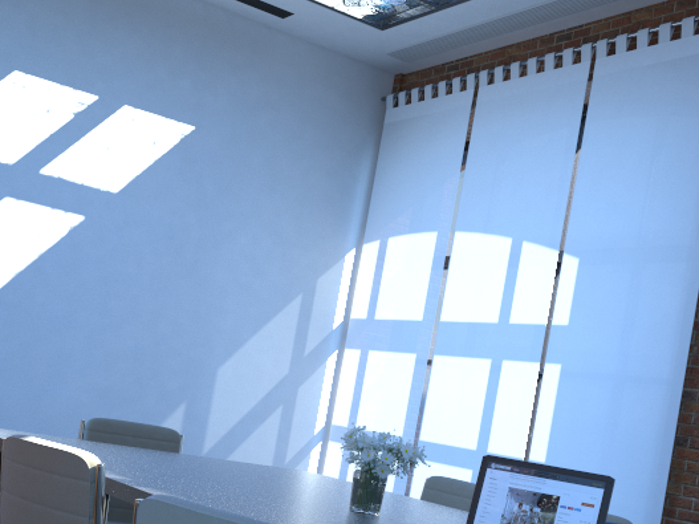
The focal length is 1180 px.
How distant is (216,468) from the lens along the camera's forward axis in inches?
206

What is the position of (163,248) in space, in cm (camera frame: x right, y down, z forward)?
(-136, -8, 893)

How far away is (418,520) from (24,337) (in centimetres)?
497

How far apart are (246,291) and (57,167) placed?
1645 millimetres

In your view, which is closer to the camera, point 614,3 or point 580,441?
point 580,441

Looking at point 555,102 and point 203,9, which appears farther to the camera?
point 203,9

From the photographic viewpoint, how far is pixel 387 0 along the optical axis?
8377 mm

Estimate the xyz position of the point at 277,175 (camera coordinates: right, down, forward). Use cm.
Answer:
(-55, -66, 941)

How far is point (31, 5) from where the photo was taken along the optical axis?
8522 mm

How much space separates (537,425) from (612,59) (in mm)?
2355

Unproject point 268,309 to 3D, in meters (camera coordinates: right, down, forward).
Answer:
(-0.63, 0.38, 9.34)

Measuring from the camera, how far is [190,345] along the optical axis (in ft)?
29.5

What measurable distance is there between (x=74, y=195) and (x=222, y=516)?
683 cm

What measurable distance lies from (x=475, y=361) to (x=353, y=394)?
1577 millimetres

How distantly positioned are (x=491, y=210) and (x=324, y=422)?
2438 millimetres

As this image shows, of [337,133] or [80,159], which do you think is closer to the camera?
[80,159]

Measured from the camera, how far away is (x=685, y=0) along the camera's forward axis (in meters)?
7.18

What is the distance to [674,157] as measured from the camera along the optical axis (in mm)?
6779

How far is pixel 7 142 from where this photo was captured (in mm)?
8405

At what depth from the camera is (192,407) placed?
8996 mm

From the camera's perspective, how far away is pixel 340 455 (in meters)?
9.25

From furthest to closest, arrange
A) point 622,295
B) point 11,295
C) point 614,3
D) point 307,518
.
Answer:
point 11,295
point 614,3
point 622,295
point 307,518

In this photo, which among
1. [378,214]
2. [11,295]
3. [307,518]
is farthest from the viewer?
[378,214]
